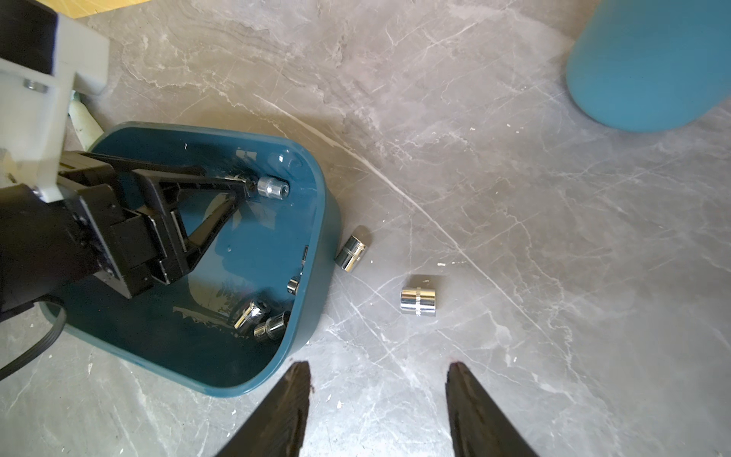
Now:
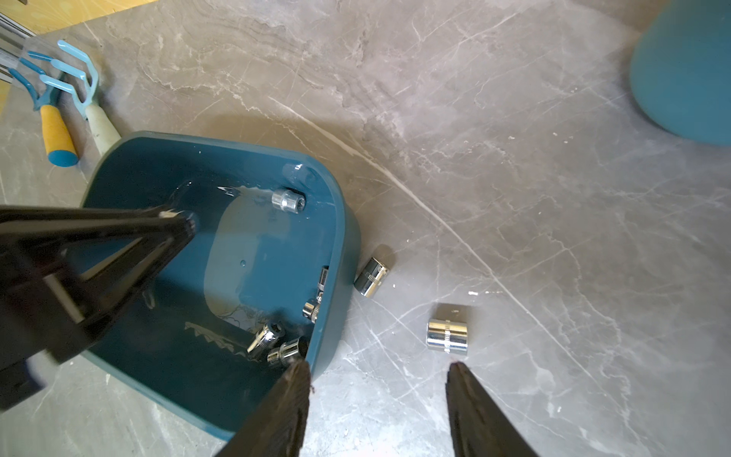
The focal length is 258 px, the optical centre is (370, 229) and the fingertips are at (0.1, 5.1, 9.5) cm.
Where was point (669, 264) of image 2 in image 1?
[601, 231]
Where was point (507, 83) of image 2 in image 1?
[468, 82]
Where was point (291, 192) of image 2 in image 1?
[275, 179]
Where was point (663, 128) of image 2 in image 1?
[594, 119]
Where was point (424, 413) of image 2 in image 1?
[399, 373]
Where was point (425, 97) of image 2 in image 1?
[398, 94]
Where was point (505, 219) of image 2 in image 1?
[467, 199]
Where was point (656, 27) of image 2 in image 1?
[587, 37]
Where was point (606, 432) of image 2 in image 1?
[553, 375]
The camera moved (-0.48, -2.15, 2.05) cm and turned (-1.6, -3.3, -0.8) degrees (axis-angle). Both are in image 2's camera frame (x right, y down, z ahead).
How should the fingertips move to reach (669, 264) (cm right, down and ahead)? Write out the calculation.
Same point in image 1: (601, 231)
Lens distortion: small
Corrected for the turn = (601, 231) rotated by (1.6, 3.3, 0.8) degrees = (629, 227)
Disparity in x = 629 - 669 = -40 px
Pixels from centre = 629 - 370 = 259 px
Depth = (focal length · move right - pixels from centre · move ahead) / disparity = (258 · (-0.48) - 259 · 2.05) / (-40) = (-123.84 - 530.95) / (-40) = -654.79 / (-40) = 16.4 cm
Right of the camera ≈ 19.2 cm
Down from the camera ≈ 2.1 cm
From the fingertips = (right, down, depth) - fingertips = (19.2, 2.1, 16.4) - (0.1, 5.1, 9.5) = (19.1, -3.0, 6.9) cm
If I closed now, would that point be between the fingertips? no
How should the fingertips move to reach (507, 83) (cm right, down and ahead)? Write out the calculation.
Same point in image 1: (468, 82)
Lens distortion: small
Corrected for the turn = (468, 82) rotated by (1.6, 3.3, 0.8) degrees = (489, 70)
Disparity in x = 489 - 507 = -18 px
Pixels from centre = 489 - 370 = 119 px
Depth = (focal length · move right - pixels from centre · move ahead) / disparity = (258 · (-0.48) - 119 · 2.05) / (-18) = (-123.84 - 243.95) / (-18) = -367.79 / (-18) = 20.4 cm
Right of the camera ≈ 10.8 cm
Down from the camera ≈ -10.8 cm
From the fingertips = (right, down, depth) - fingertips = (10.8, -10.8, 20.4) - (0.1, 5.1, 9.5) = (10.7, -15.9, 10.9) cm
If I closed now, would that point be between the fingertips? no
